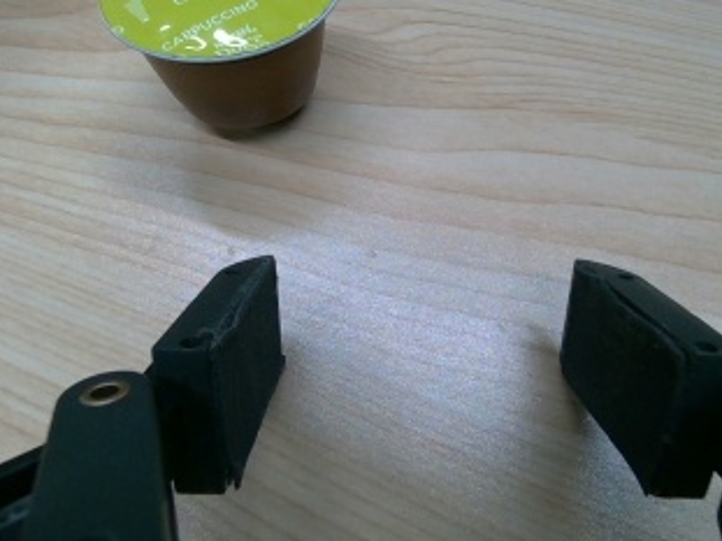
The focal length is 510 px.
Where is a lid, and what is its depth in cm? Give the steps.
Position in the image: (179, 29)
Edges: (112, 31), (307, 31)
Span in the image = 307 - 112 = 195 px
Real span ≈ 4.2 cm
Depth = focal length * real span / span in the image = 510 * 4.2 / 195 = 11.0 cm
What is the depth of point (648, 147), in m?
0.14
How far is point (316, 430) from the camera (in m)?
0.10
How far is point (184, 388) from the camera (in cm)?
6.3
